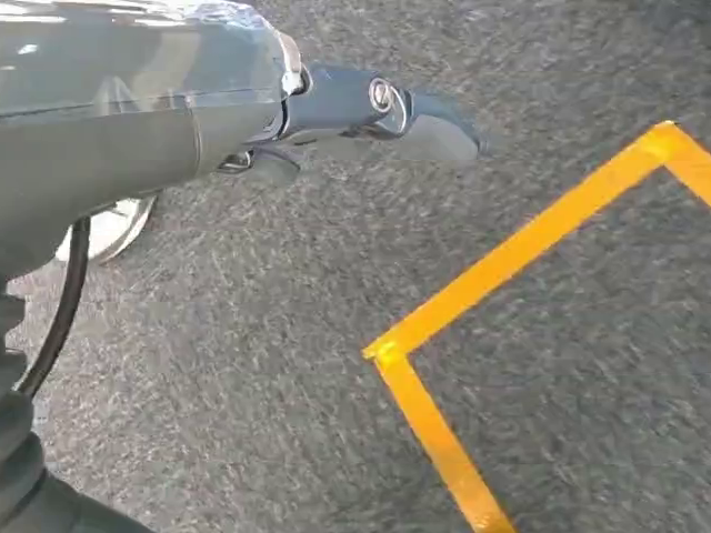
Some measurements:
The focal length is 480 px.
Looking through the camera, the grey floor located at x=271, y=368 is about 729 millimetres away.
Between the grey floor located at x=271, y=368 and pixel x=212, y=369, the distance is 111 millimetres.
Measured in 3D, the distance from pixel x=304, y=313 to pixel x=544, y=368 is 350 millimetres.
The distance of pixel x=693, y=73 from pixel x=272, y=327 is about 682 millimetres.
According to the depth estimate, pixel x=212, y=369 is 770 millimetres from the camera.
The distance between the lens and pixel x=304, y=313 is 734 millimetres.
